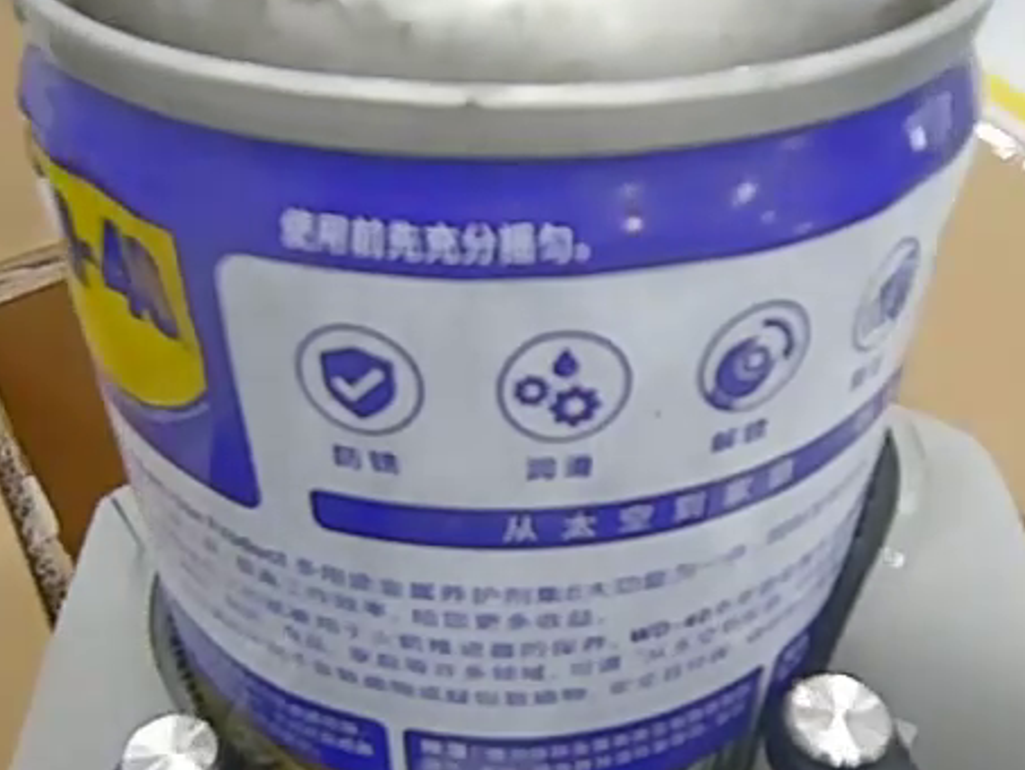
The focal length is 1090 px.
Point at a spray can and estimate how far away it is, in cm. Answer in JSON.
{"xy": [498, 82], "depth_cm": 5.6}
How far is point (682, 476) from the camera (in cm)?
7.0
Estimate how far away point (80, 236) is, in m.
0.07
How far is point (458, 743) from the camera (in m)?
0.08
